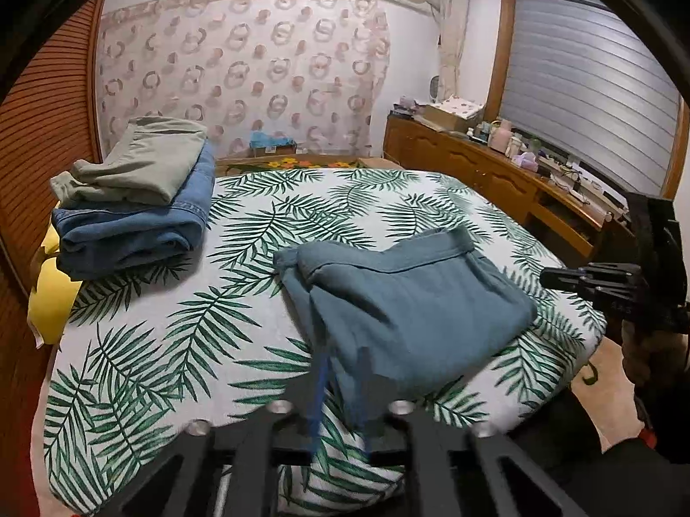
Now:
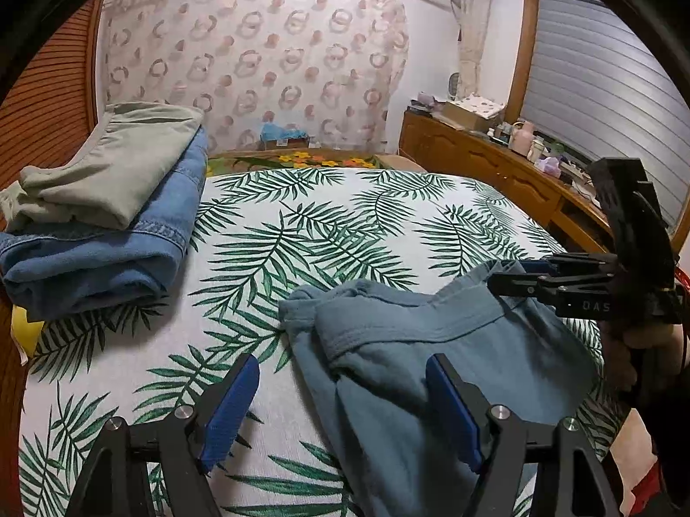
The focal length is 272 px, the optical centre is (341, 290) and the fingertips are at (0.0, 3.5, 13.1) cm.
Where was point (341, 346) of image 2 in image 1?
[313, 266]
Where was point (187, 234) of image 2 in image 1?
[207, 214]
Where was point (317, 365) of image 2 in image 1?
[299, 285]
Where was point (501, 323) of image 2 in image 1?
[439, 265]
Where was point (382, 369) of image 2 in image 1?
[338, 279]
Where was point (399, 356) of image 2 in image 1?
[351, 273]
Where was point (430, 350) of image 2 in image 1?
[375, 275]
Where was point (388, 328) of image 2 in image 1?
[345, 258]
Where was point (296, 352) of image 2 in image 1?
[285, 282]
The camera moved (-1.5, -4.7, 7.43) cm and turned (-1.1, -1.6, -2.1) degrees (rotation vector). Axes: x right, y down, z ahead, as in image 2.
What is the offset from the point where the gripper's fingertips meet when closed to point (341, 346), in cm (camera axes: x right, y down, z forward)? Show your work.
Match in image 1: (313, 266)
Lens distortion: small
With the camera's turn undone = (313, 266) rotated by (1.1, 1.6, 2.1) degrees = (322, 260)
Shift in y = 260 - 346 = -86 px
Pixels from centre = 260 - 290 = -30 px
Depth = (focal length × move down - pixels from centre × move ahead) / shift = (272 × (-4.7) - (-30) × 7.43) / (-86) = (-1278.4 - (-222.9)) / (-86) = -1055.5 / (-86) = 12.3 cm
Right of the camera = (x - centre x) × depth / focal length = (341 - 341) × 12.3 / 272 = 0.0 cm
Down from the camera = (y - centre y) × depth / focal length = (346 - 290) × 12.3 / 272 = 2.5 cm
From the fingertips = (right, down, depth) - fingertips = (0.0, 2.5, 12.3) - (0.0, 3.5, 13.1) = (0.0, -1.0, -0.8) cm
Would closing now pinch that exact spot? maybe
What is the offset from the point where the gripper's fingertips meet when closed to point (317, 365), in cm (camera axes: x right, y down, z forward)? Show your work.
Match in image 1: (299, 285)
Lens distortion: small
With the camera's turn undone = (299, 285) rotated by (1.1, 1.6, 2.1) degrees = (307, 278)
Shift in y = 278 - 365 = -87 px
Pixels from centre = 278 - 290 = -12 px
Depth = (focal length × move down - pixels from centre × move ahead) / shift = (272 × (-4.7) - (-12) × 7.43) / (-87) = (-1278.4 - (-89.16)) / (-87) = -1189.24 / (-87) = 13.7 cm
Right of the camera = (x - centre x) × depth / focal length = (317 - 341) × 13.7 / 272 = -1.2 cm
Down from the camera = (y - centre y) × depth / focal length = (365 - 290) × 13.7 / 272 = 3.8 cm
From the fingertips = (right, down, depth) - fingertips = (-1.2, 3.8, 13.7) - (0.0, 3.5, 13.1) = (-1.2, 0.3, 0.6) cm
Would closing now pinch that exact spot? maybe
